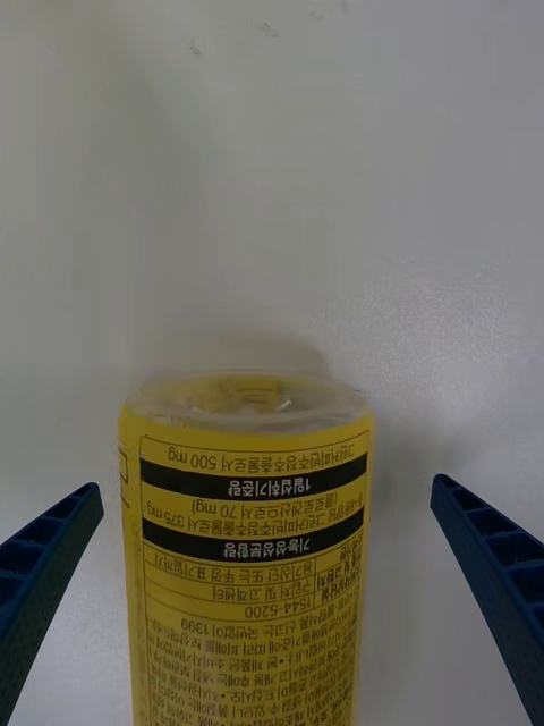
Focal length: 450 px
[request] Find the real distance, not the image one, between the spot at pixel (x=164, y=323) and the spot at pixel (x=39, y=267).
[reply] ~4.5 cm
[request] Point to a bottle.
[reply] (x=247, y=567)
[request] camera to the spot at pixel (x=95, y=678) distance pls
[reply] ~16.4 cm
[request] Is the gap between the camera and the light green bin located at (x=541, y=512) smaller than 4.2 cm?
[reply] I don't see the light green bin anywhere in the frame.
